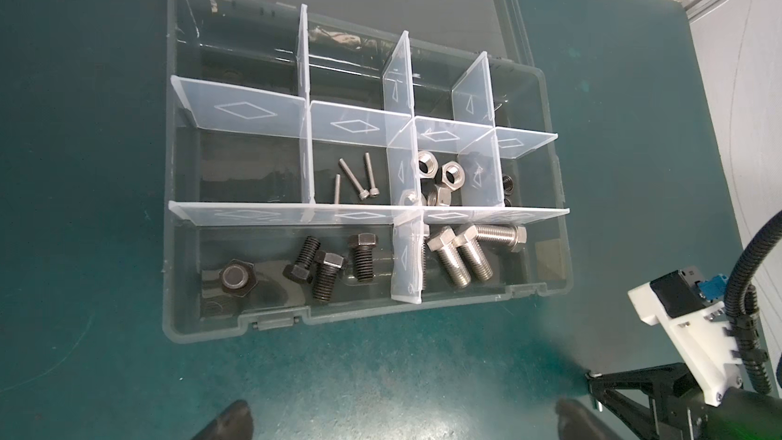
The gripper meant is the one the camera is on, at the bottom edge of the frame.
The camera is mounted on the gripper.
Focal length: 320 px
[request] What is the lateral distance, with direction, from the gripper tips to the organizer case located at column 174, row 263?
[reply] left by 12.0 centimeters
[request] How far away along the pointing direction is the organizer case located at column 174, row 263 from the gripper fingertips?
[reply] 8.4 centimeters
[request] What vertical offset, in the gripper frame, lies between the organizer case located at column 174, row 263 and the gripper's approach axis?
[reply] up by 0.4 centimeters
